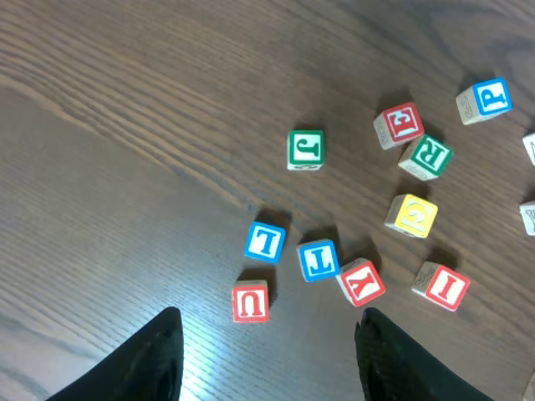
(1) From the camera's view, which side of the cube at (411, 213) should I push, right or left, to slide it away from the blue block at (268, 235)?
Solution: left
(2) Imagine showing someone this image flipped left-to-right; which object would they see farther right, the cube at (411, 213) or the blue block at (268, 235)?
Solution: the blue block
